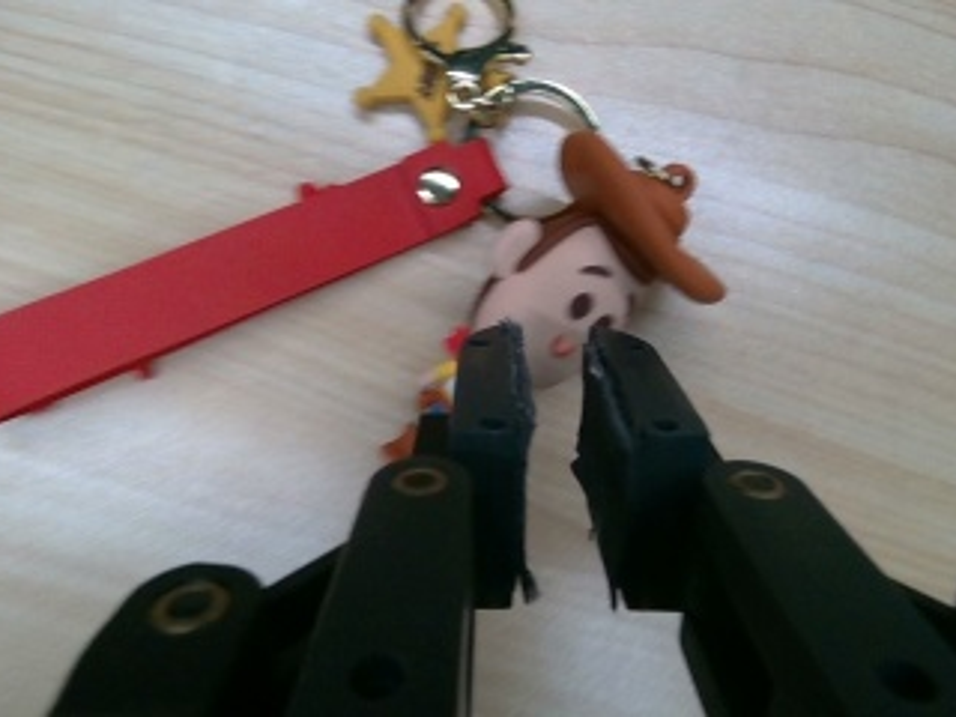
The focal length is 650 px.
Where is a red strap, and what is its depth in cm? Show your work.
Position in the image: (97, 330)
Edge pixels: (212, 236), (245, 316)
Apparent size = √((245 - 212)² + (316 - 236)²) = 87 px
Physical size ≈ 1.6 cm
Depth = focal length · physical size / apparent size = 650 · 1.6 / 87 = 12.0 cm
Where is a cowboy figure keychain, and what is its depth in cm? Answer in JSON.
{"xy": [575, 261], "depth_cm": 10.6}
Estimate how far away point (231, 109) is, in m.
0.131
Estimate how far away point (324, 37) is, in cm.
13.3
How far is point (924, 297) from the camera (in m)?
0.147
